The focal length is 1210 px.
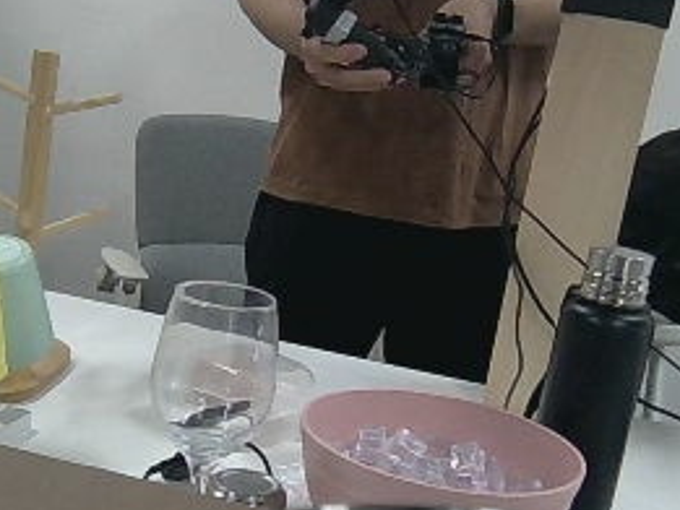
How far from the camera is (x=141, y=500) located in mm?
630

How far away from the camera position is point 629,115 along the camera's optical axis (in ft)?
3.815

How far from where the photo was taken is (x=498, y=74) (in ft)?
5.053

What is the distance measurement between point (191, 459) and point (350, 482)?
0.343 ft

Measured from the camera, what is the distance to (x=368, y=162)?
1.566m

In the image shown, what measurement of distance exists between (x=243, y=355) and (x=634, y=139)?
0.598 metres

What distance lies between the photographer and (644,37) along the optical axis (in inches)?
45.39

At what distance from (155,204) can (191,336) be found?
165.4cm

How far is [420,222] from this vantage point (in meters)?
1.567

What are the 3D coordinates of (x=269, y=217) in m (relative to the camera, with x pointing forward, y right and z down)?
(1.671, -0.097, -0.051)

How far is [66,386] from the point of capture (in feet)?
3.633

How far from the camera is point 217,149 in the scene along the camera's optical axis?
7.622 ft

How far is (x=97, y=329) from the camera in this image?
130.2 centimetres

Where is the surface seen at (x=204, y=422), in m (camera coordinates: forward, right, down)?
(0.706, -0.080, 0.099)

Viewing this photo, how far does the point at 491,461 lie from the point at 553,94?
1.419 ft

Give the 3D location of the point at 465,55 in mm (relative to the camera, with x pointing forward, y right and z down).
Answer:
(1441, 145, -231)
